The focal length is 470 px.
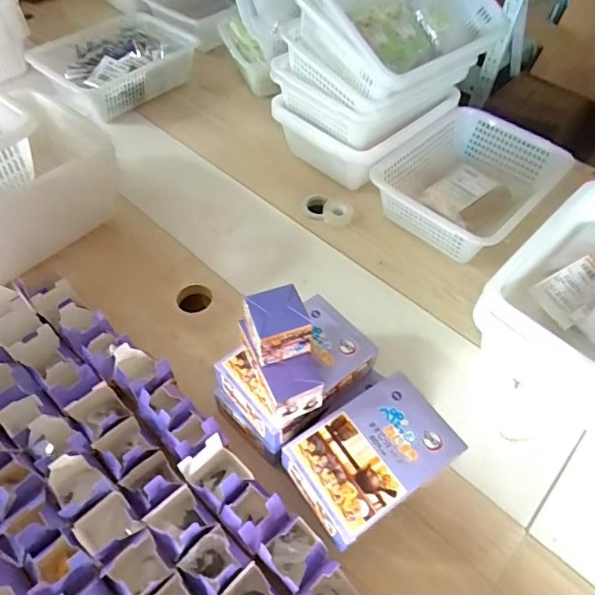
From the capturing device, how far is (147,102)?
3.812 ft

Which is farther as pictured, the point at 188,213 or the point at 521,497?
the point at 188,213

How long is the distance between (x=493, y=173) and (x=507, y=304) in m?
0.464

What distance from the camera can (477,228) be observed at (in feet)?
3.011

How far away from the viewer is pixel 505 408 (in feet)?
2.331

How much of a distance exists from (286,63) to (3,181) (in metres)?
0.609

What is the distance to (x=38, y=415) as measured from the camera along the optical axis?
0.577 m

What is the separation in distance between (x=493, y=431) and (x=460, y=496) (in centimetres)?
11.6

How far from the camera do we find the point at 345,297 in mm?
833

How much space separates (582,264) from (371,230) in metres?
0.388

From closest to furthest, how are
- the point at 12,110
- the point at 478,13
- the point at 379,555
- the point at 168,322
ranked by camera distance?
the point at 379,555 < the point at 12,110 < the point at 168,322 < the point at 478,13

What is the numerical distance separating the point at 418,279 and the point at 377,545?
1.548 feet

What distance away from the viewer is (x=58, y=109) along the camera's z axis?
808mm

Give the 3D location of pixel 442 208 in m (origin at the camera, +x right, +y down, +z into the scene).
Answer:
(0.294, -0.179, 0.954)

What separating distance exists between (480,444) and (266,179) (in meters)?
0.724

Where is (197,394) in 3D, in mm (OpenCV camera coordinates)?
(-159, 155, 750)

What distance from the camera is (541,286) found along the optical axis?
27.76 inches

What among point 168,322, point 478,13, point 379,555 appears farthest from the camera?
point 478,13

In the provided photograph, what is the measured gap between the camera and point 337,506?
1.642 ft

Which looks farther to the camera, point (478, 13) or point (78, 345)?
point (478, 13)

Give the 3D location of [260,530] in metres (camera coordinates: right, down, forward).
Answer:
(-0.042, 0.261, 0.527)

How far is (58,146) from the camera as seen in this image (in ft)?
2.828

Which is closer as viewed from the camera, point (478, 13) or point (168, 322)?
point (168, 322)
